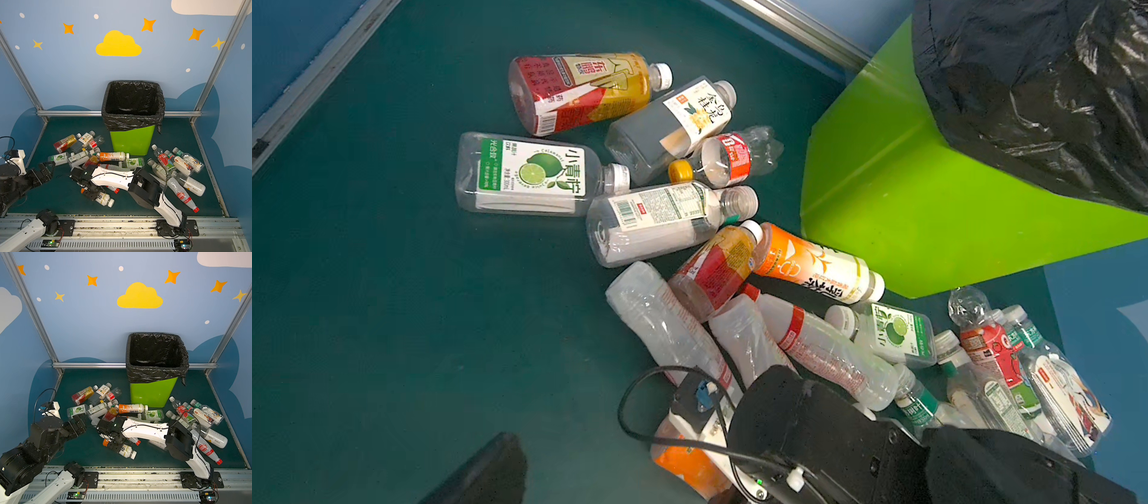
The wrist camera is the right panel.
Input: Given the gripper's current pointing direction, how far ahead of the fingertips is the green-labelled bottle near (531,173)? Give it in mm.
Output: 299
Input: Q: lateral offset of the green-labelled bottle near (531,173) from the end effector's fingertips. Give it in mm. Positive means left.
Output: +180
